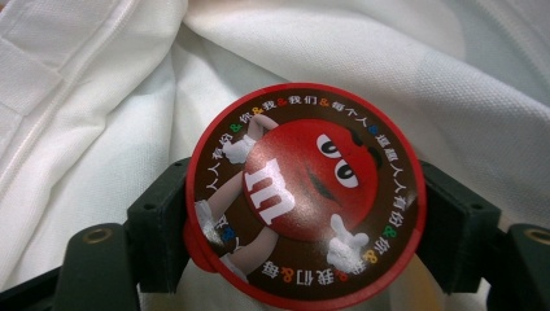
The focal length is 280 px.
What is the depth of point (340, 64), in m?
0.113
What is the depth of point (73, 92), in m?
0.132
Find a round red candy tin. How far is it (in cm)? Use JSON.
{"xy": [306, 195], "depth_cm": 6.2}
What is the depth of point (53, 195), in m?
0.122
